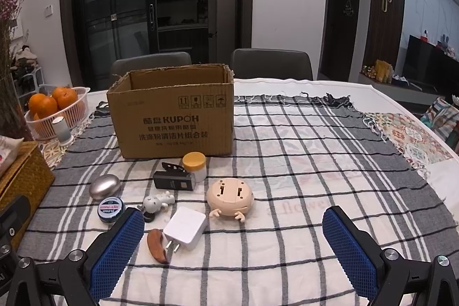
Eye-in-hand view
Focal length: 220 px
Question: Find the distance between the white charger at (184, 228) and the camera. Reply in plain English.
Answer: The distance from the camera to the white charger at (184, 228) is 0.272 m.

Question: The beige toy at (229, 194) width? Reply in plain English.
Answer: The estimated width of the beige toy at (229, 194) is 0.069 m.

Question: The yellow-lidded jar at (194, 164) width? Reply in plain English.
Answer: The width of the yellow-lidded jar at (194, 164) is 0.037 m.

Question: nearer the camera? the open cardboard box at (176, 119) or the round balm tin at (110, 208)
Reply in plain English.
Answer: When the open cardboard box at (176, 119) and the round balm tin at (110, 208) are compared by distance to the camera, the closer is the round balm tin.

Question: Length of the yellow-lidded jar at (194, 164) (longest side)? Reply in plain English.
Answer: Measured end to end, the yellow-lidded jar at (194, 164) is approximately 0.055 m.

